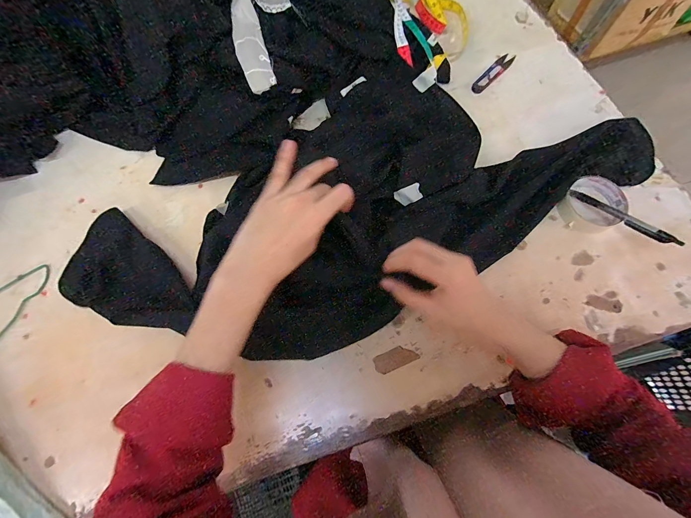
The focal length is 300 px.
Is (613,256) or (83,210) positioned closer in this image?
(613,256)

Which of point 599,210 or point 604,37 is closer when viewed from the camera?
point 599,210

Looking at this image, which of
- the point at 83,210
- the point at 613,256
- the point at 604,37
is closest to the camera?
the point at 613,256

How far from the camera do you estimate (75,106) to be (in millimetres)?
508

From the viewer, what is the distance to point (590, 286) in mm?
406

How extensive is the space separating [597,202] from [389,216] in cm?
29.7

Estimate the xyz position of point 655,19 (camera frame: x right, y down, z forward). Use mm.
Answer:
(1253, -970, 1211)

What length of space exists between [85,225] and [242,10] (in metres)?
0.40

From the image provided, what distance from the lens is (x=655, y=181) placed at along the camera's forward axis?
0.45 m

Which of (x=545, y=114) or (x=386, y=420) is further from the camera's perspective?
(x=545, y=114)

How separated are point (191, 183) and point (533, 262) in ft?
1.72

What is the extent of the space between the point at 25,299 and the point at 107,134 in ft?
0.93

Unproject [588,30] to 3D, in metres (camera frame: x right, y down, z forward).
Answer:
(1.005, -0.945, 1.239)

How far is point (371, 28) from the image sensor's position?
1.626ft

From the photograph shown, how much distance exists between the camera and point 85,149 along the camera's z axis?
0.50 meters

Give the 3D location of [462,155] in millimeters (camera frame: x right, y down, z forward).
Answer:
(175, -155, 449)

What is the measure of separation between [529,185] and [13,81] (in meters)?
0.83

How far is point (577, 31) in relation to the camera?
1.26 meters

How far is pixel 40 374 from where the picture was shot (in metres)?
0.39

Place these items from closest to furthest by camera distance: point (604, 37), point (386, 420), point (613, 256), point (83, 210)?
point (386, 420) < point (613, 256) < point (83, 210) < point (604, 37)

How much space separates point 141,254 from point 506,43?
72.2 centimetres

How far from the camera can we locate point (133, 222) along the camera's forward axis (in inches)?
17.73

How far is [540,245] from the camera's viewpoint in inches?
16.84
